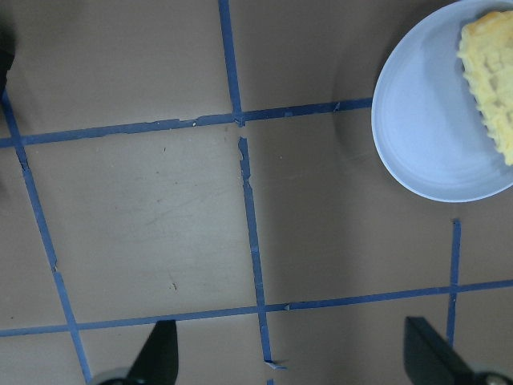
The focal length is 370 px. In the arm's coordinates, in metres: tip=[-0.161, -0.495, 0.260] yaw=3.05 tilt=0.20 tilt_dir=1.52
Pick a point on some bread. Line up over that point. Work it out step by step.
Bread: at (490, 80)
Spot straight below the gripper: (267, 173)
Error right in the image ≈ 0.211 m
Error up in the image ≈ 0.099 m
Image right, in the arm's axes = (cos(yaw), sin(yaw)) = (cos(3.05), sin(3.05)) = (-0.996, 0.091)
Image up, in the arm's axes = (-sin(yaw), cos(yaw)) = (-0.091, -0.996)
Move = error right × image right + error up × image up = 0.211 × (-0.996, 0.091) + 0.099 × (-0.091, -0.996) = (-0.219, -0.079) m
New position = tip + move = (-0.161, -0.495) + (-0.219, -0.079) = (-0.380, -0.574) m
Length of the move = √((-0.219)² + (-0.079)²) = 0.233 m
Lined up to begin with (within 0.02 m)? 0.233 ≥ 0.02, so no
